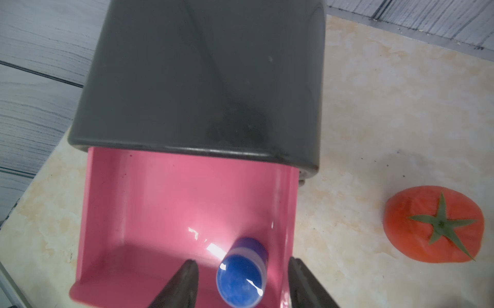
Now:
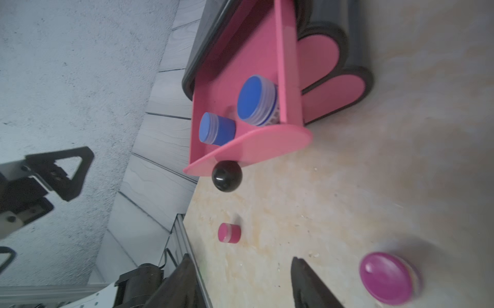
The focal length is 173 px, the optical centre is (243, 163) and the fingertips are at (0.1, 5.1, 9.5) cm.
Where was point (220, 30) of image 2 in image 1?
[190, 154]
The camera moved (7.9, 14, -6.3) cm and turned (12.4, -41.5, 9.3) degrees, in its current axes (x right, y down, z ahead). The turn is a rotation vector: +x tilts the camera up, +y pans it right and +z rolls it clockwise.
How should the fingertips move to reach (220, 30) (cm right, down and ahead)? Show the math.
Match in image 1: (190, 154)
Lens distortion: small
Corrected for the turn = (190, 154) rotated by (-12.4, 41.5, -9.3) degrees = (324, 192)
Shift in y = 192 − 30 = 162 px
Pixels from centre = 192 − 163 = 29 px
Depth = (focal length × move down − pixels from centre × move ahead) ÷ shift = (173 × 14 − 29 × (-6.3)) ÷ 162 = (2422 − (-182.7)) ÷ 162 = 2604.7 ÷ 162 = 16.1 cm
Right of the camera ≈ -2.1 cm
Down from the camera ≈ -11.6 cm
From the fingertips = (right, down, depth) − fingertips = (-2.1, -11.6, 16.1) − (0.1, 5.1, 9.5) = (-2.2, -16.7, 6.6) cm
Between the fingers? no
